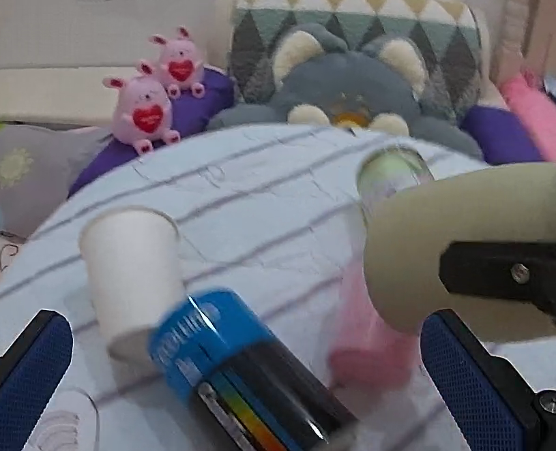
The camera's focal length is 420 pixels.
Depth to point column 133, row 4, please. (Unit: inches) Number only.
45.6

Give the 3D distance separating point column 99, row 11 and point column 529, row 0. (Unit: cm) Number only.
136.3

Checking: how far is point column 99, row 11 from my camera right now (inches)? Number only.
46.6

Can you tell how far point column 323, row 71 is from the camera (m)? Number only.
0.895

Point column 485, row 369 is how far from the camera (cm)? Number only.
8.3

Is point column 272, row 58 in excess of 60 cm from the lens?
yes

